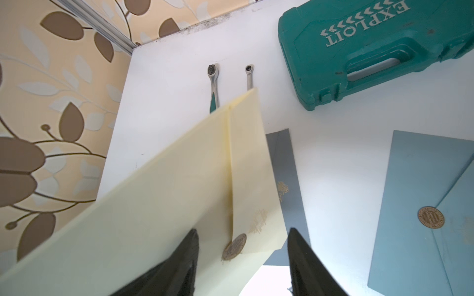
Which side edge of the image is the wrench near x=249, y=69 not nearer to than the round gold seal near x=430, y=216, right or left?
right

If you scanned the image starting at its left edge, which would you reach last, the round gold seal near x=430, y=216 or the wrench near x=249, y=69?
the round gold seal

